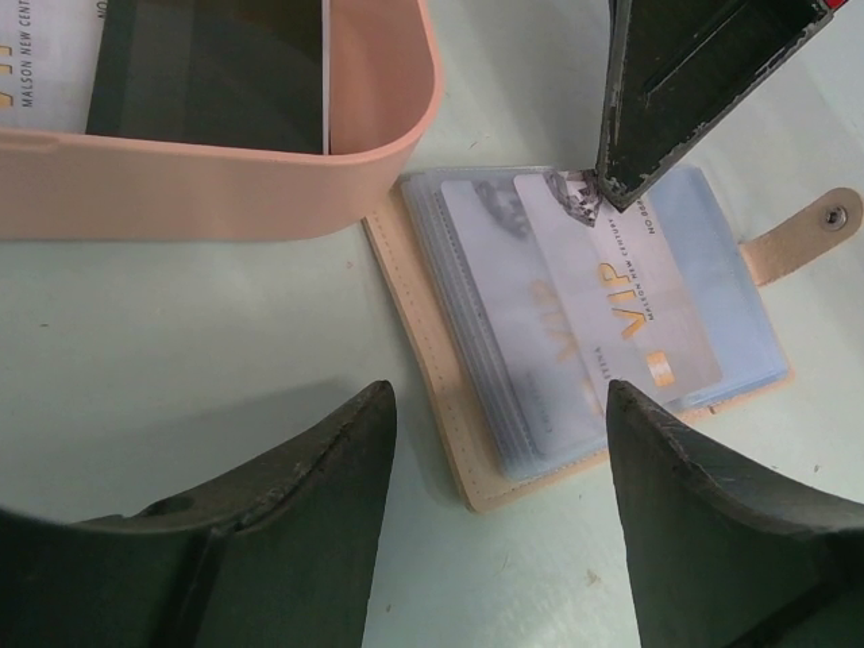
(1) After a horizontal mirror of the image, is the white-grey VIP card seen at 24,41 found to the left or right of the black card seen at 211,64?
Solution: right
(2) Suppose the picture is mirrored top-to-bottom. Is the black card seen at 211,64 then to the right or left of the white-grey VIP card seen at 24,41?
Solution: right
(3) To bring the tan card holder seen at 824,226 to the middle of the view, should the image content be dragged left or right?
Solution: left
